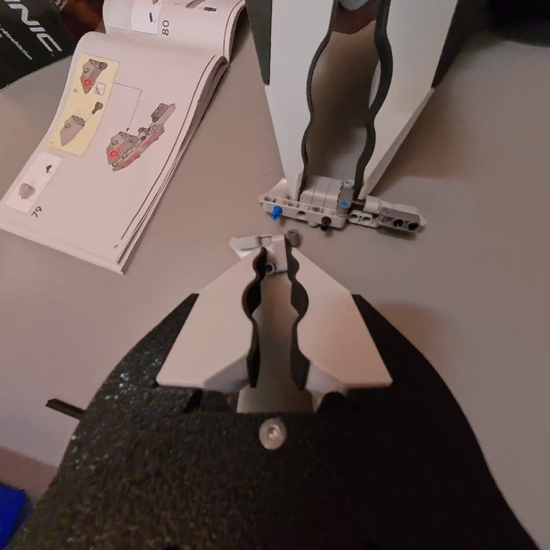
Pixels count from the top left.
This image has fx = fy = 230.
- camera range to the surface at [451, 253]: 14.4 centimeters
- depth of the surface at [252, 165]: 17.4 centimeters
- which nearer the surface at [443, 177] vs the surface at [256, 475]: the surface at [256, 475]
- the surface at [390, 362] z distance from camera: 6.9 centimeters
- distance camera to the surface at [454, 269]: 14.1 centimeters
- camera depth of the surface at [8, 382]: 15.3 centimeters
